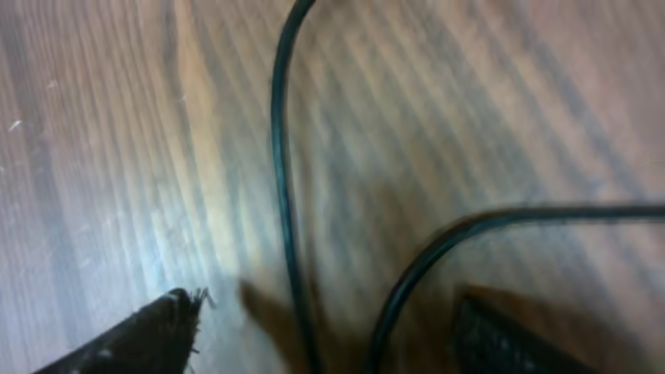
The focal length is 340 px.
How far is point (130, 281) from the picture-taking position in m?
0.121

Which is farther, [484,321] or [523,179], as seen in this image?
[523,179]

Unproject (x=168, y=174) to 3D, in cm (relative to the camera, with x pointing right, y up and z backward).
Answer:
(-5.8, 0.4, -12.1)

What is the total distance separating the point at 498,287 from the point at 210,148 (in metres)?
0.103

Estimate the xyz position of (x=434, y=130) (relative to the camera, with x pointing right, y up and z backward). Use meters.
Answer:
(0.032, 0.017, -0.104)

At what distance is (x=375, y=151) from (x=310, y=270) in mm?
44

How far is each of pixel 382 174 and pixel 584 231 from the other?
0.059m

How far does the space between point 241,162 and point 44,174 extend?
0.084 meters

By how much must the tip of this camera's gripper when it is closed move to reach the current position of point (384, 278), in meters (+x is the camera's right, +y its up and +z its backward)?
(0.017, 0.006, -0.009)

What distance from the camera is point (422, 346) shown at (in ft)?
0.331

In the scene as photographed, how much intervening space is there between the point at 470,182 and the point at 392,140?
1.05 inches

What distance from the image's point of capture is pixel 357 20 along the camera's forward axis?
0.364 ft

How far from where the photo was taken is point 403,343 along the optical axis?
102 millimetres

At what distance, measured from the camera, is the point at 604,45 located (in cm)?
9.7

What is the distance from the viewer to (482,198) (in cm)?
10.0

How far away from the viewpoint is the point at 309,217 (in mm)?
110

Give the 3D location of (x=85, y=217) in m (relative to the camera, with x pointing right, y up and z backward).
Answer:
(-0.093, -0.012, -0.127)

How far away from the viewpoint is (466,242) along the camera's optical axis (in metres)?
0.100

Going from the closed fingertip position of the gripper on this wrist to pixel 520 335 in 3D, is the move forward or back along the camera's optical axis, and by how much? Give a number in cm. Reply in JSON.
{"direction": "back", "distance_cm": 2.7}

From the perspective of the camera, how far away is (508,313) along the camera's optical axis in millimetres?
97

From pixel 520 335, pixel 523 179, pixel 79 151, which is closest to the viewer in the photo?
pixel 520 335

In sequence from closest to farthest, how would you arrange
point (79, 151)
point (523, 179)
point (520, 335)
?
point (520, 335) < point (523, 179) < point (79, 151)

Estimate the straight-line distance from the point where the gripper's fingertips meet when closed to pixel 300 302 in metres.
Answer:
0.017

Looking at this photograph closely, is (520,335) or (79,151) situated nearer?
(520,335)

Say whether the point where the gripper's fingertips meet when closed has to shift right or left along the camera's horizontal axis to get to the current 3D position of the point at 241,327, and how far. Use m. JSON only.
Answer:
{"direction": "left", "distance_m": 0.029}

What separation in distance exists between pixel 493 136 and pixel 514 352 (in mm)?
61

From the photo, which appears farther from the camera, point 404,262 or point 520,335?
point 404,262
